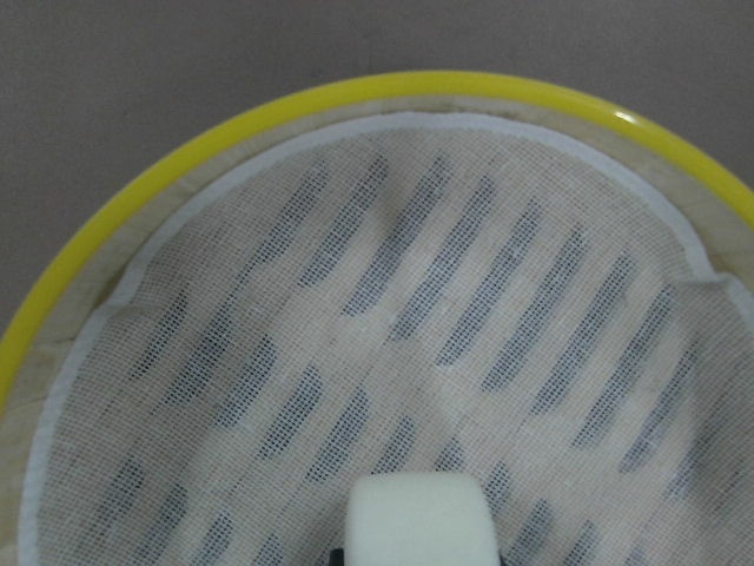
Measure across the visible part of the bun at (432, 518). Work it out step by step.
Real span: about 3.4 cm
Edge pixels: (346, 518), (491, 518)
Span in the image = 491 - 346 = 145 px
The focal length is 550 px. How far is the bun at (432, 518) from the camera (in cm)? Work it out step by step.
Depth = focal length * real span / span in the image = 550 * 3.4 / 145 = 12.9 cm
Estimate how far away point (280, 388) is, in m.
0.170
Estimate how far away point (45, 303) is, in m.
0.146
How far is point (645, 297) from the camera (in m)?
0.177
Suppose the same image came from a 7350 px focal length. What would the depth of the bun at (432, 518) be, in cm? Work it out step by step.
Depth = focal length * real span / span in the image = 7350 * 3.4 / 145 = 172.3 cm
